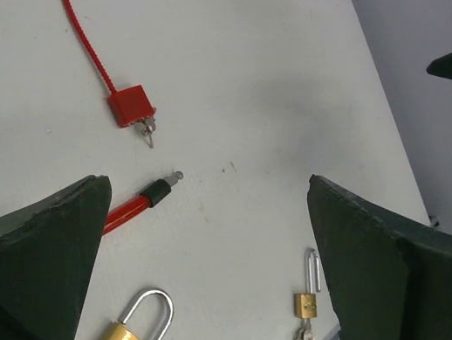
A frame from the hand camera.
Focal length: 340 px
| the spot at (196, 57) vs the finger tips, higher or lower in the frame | higher |
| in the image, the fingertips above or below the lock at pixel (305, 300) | above |
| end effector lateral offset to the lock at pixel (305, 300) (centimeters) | right 11.6 |
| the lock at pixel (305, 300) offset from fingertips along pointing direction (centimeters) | 3.2 |
